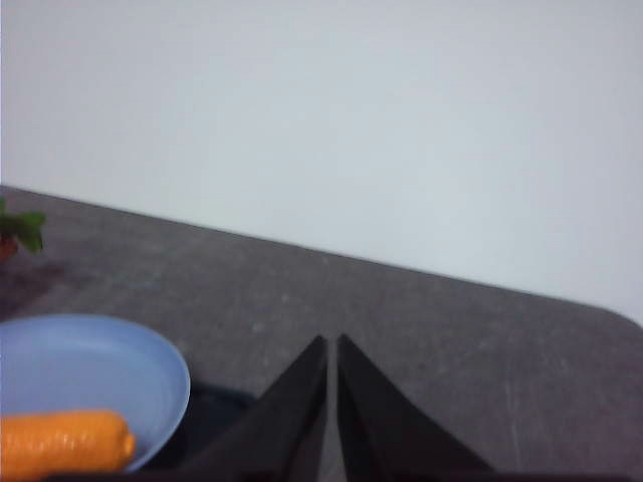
Let me know the depth of the surface at (324, 313). No need to be exact.
Answer:
570 millimeters.
Estimate how far the surface at (30, 368) lies from the surface at (516, 320) in the physical scene. No need to be exact.
Answer:
588 millimeters.
Need depth of the surface at (414, 354) from the camera. No need to be exact.
Answer:
522 millimeters.
Give me the depth of the surface at (574, 359). No need to be exact.
Answer:
580 millimeters.
Find the depth of the surface at (516, 320). No need to be exact.
Answer:
655 millimeters.
Checking: how far is the surface at (30, 368) from my camera right now? No need to be exact.
Answer:
382 millimeters.
Please identify which of the surface at (253, 417) and the surface at (523, 461) is nearest the camera.
Answer:
The surface at (253, 417).
